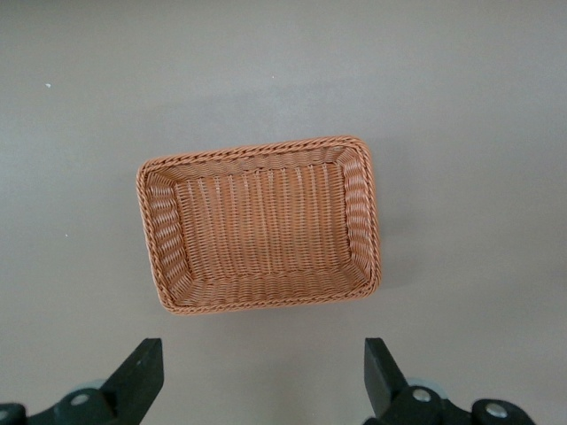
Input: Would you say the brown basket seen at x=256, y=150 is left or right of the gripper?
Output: left
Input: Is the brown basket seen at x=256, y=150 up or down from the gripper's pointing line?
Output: up
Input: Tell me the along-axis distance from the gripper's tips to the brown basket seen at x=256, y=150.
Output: around 33.9 cm
